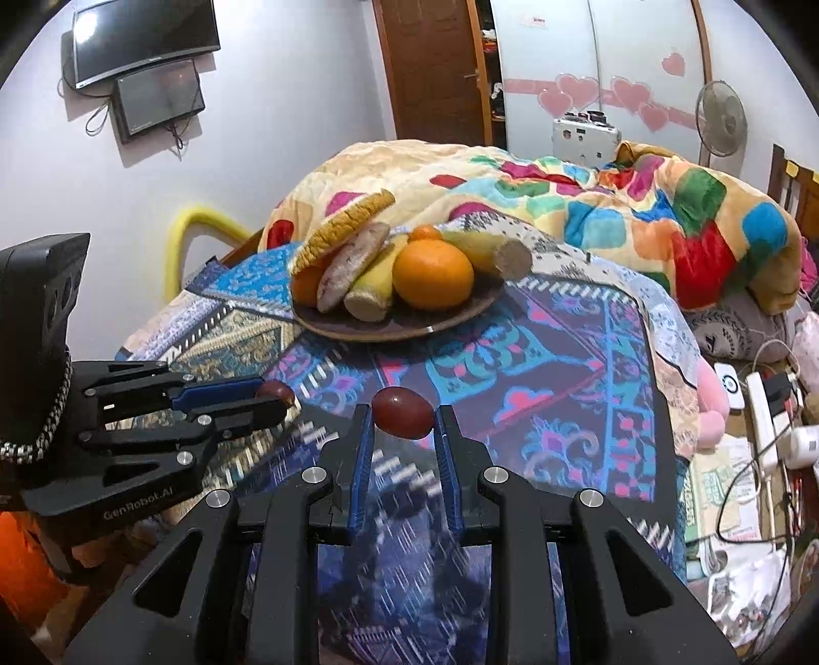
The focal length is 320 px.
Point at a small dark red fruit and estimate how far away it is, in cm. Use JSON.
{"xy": [402, 412], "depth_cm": 11.4}
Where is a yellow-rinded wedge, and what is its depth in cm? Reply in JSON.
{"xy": [504, 257], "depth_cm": 21.2}
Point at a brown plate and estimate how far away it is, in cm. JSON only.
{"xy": [405, 322], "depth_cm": 24.4}
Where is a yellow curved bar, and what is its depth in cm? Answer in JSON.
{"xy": [192, 216], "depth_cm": 105.0}
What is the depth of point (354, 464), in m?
0.084
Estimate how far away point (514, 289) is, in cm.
26.7
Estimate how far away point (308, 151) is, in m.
1.649
